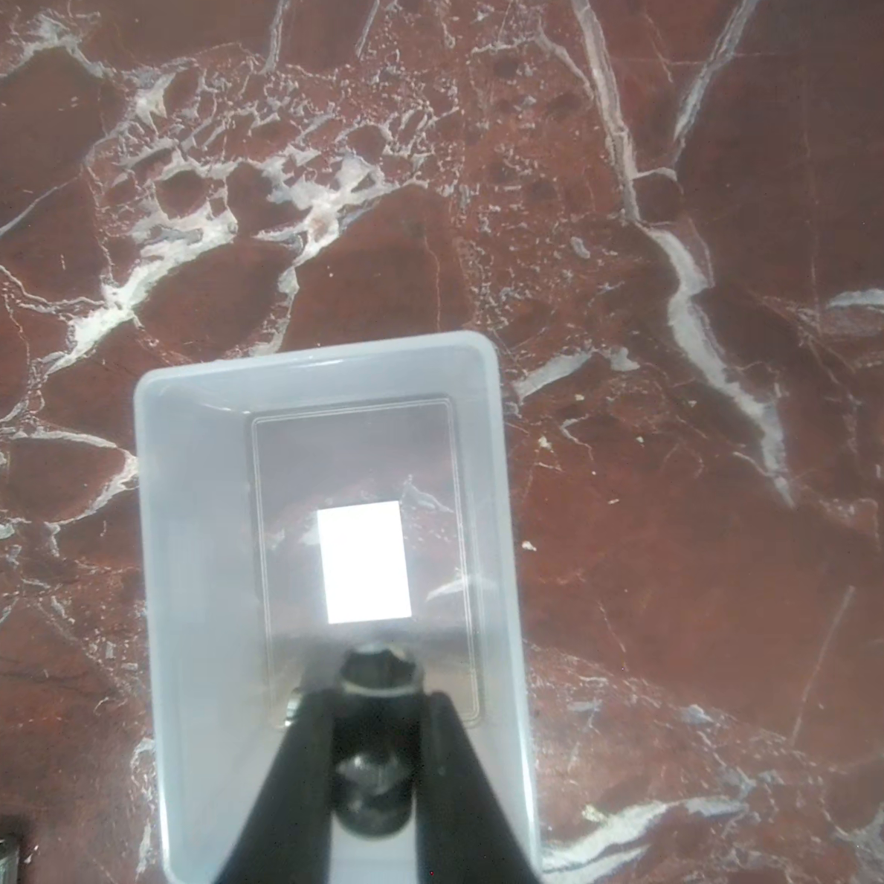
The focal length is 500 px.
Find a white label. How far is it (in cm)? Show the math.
Location: (360, 532)
Endpoints: (322, 567), (405, 558)
Span in the image = sqrt((405 - 322)^2 + (567 - 558)^2) = 83 px
True span: about 3.5 cm
Depth = focal length * true span / span in the image = 500 * 3.5 / 83 = 21.1 cm
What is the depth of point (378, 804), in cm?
6.7
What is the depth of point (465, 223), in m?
0.215
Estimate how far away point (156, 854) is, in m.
0.224
